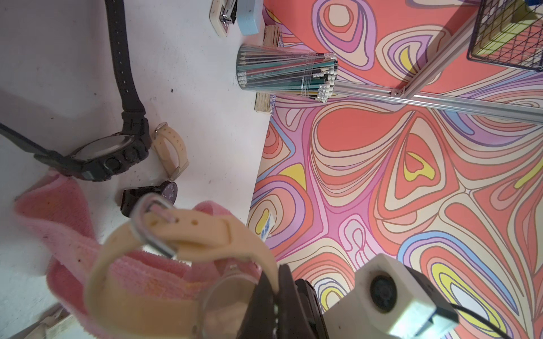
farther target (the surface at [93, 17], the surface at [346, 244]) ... The surface at [346, 244]
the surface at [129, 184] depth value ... 20.4 centimeters
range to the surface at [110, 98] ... 16.8 centimeters
